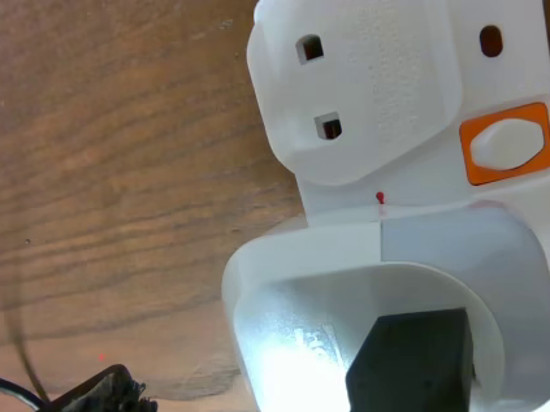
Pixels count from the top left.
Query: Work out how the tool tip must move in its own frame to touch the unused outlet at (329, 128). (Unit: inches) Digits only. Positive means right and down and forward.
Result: [0.0, -2.0, 1.4]
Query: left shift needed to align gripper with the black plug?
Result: no
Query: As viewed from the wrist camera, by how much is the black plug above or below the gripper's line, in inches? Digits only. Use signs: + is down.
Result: -1.2
